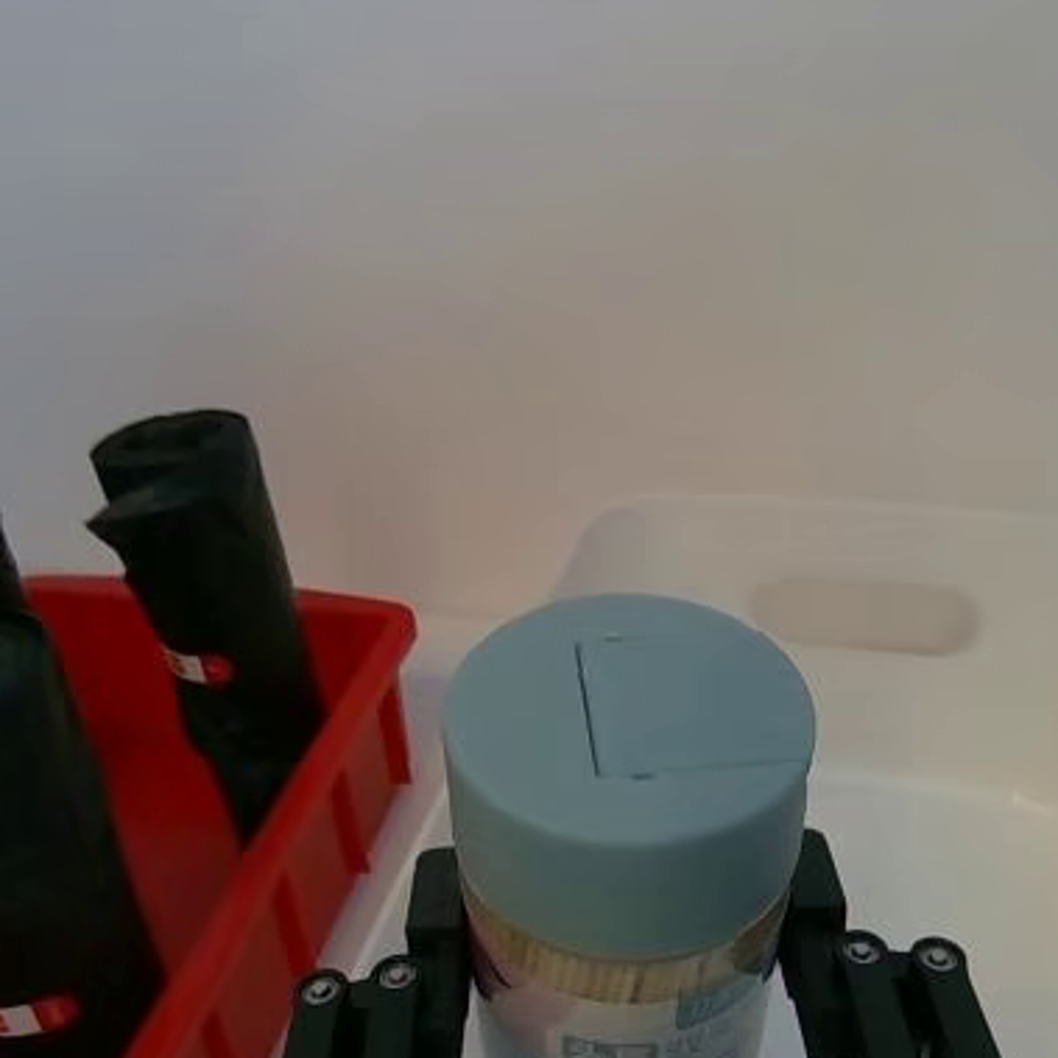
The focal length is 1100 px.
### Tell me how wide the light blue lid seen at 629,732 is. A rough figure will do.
approximately 4 centimetres

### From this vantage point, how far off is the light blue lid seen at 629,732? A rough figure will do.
approximately 13 centimetres

